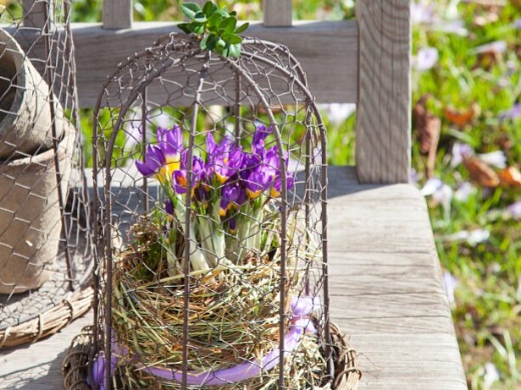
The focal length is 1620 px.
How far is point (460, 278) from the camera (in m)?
1.680
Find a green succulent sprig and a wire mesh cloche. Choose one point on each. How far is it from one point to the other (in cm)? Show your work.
Green succulent sprig: at (214, 28), depth ~ 108.6 cm
Wire mesh cloche: at (208, 255), depth ~ 111.1 cm
Offset in the image plane ~ 15.6 cm
Depth offset = 111.1 - 108.6 = 2.5 cm
Straight-line distance = sqrt(offset in the image plane**2 + depth offset**2) = sqrt(15.6**2 + 2.5**2) = 15.8 cm
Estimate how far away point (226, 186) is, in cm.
111.6
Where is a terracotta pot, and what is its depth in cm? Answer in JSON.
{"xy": [12, 216], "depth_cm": 124.8}
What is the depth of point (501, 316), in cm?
163.5
